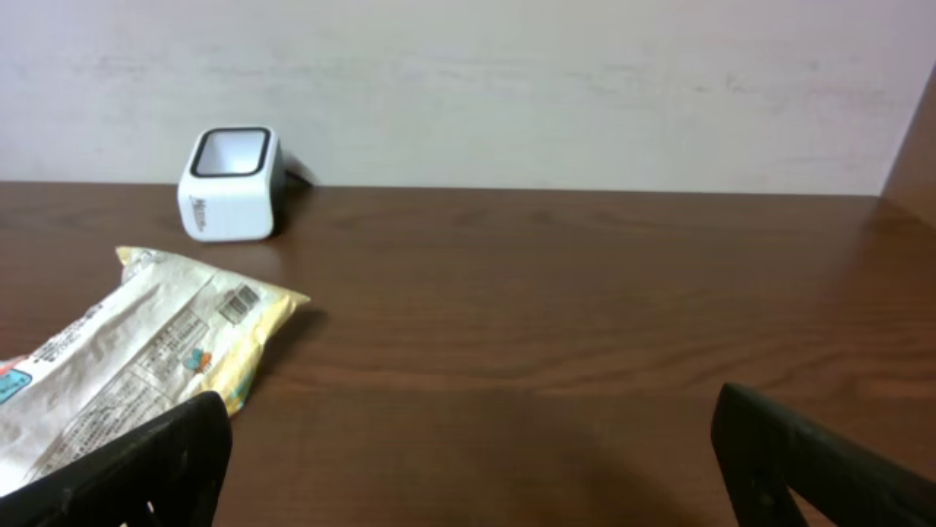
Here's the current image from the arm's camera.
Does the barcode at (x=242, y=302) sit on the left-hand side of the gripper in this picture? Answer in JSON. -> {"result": true}
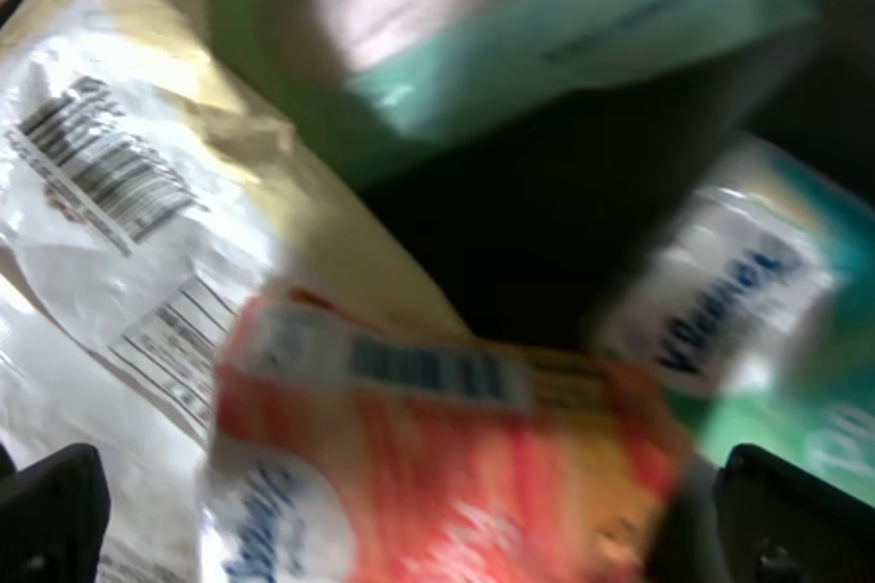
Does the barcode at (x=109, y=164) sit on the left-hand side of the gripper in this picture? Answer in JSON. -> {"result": true}
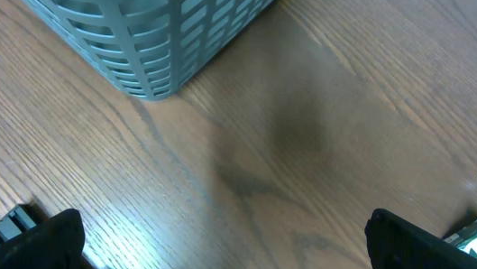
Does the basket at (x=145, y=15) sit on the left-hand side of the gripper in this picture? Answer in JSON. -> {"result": true}
